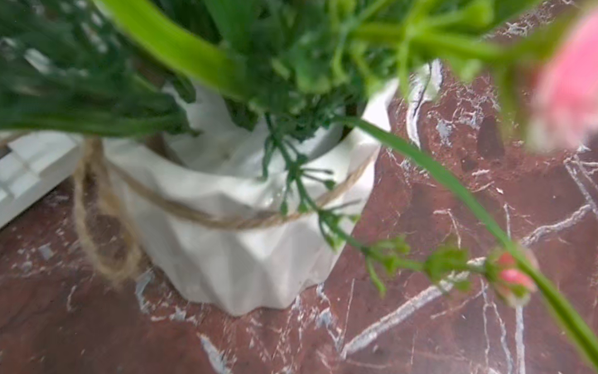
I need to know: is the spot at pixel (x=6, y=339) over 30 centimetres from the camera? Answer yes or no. No.
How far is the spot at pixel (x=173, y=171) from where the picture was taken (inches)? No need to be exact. 3
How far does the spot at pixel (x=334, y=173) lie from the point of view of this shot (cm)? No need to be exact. 8
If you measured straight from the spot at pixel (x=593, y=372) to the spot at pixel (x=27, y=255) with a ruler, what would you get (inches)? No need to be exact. 9
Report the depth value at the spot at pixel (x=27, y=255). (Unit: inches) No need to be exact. 6
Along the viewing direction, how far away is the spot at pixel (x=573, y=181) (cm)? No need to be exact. 20
